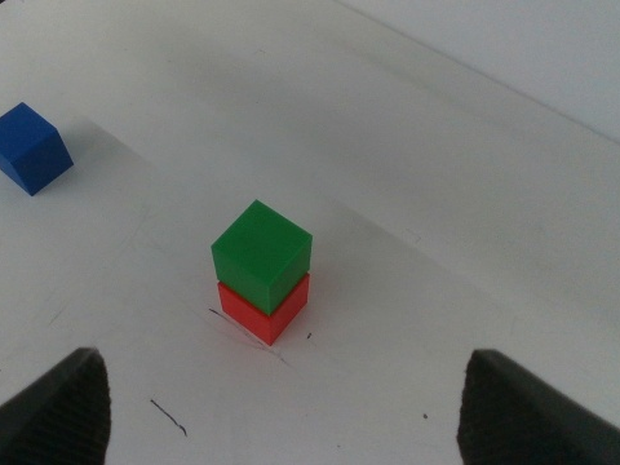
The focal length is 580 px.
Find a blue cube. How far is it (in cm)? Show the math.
Position in the image: (25, 149)
Opposite edges: (3, 115), (52, 181)
Span in the image = sqrt((52 - 3)^2 + (181 - 115)^2) = 82 px
Real span: about 7.1 cm
Depth = focal length * real span / span in the image = 580 * 7.1 / 82 = 50.2 cm
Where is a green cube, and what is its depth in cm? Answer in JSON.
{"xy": [258, 256], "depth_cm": 38.4}
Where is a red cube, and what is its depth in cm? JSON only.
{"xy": [262, 310], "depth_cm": 42.4}
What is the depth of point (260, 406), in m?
0.446
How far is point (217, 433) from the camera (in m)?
0.436
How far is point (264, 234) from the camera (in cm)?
39.1
